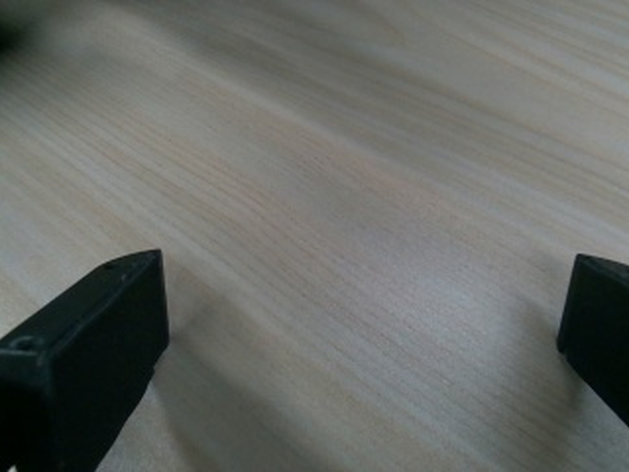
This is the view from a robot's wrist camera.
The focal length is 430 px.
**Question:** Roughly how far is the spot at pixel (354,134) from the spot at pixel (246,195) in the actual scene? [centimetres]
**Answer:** About 3.8 centimetres, straight-line.

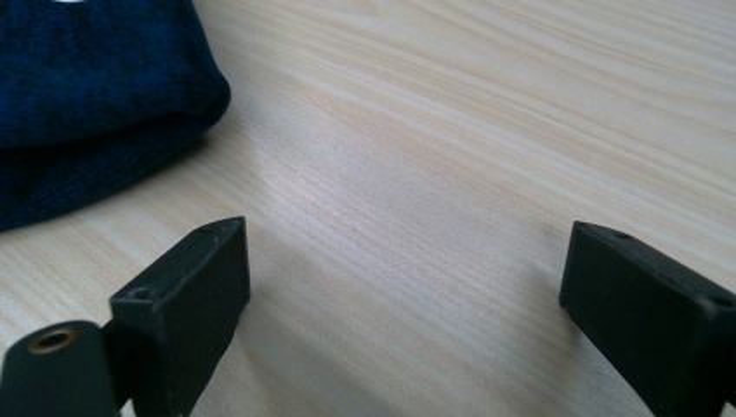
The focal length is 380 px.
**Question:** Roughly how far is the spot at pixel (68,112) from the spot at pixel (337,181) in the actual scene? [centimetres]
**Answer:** About 8.3 centimetres, straight-line.

